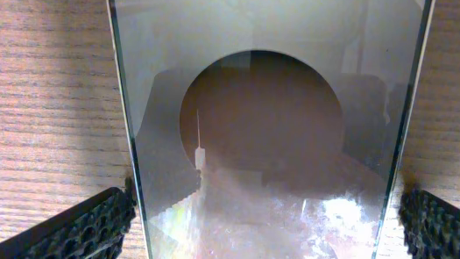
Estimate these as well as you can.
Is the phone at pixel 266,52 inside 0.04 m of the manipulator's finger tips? no
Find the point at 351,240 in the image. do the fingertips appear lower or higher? higher
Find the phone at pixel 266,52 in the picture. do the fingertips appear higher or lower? lower
